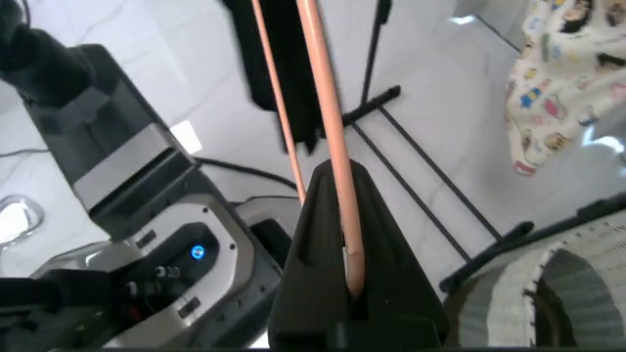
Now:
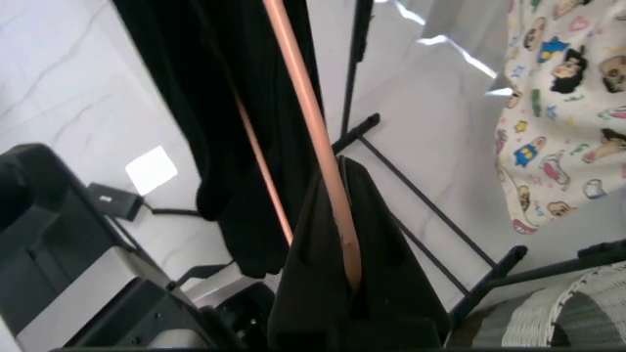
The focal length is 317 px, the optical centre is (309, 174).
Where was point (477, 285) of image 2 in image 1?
[480, 254]
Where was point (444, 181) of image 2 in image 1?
[458, 155]
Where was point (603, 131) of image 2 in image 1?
[598, 58]
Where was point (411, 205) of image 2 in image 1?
[423, 175]
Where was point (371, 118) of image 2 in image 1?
[391, 90]
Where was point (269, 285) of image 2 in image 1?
[281, 224]
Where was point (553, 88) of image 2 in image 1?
[561, 30]
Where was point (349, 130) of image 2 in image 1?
[369, 99]
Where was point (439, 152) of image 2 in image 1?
[457, 127]
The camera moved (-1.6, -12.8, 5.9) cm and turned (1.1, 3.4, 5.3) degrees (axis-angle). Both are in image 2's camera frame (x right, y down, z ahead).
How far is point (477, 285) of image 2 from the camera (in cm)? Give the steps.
In image 1: (480, 254)
Lens distortion: small
Without the rotation = (480, 254) rotated by (-1.1, -3.4, -5.3) degrees = (464, 243)
Disparity in y = 243 - 285 = -42 px
Pixels from centre = 243 - 174 = 69 px
Depth = (focal length * move down - pixels from centre * move ahead) / disparity = (317 * (-12.8) - 69 * 5.9) / (-42) = (-4057.6 - 407.1) / (-42) = -4464.7 / (-42) = 106.3 cm
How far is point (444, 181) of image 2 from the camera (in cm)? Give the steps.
In image 1: (458, 155)
Lens distortion: small
Without the rotation = (458, 155) rotated by (-1.1, -3.4, -5.3) degrees = (433, 149)
Disparity in y = 149 - 181 = -32 px
Pixels from centre = 149 - 174 = -25 px
Depth = (focal length * move down - pixels from centre * move ahead) / disparity = (317 * (-12.8) - (-25) * 5.9) / (-32) = (-4057.6 - (-147.5)) / (-32) = -3910.1 / (-32) = 122.2 cm
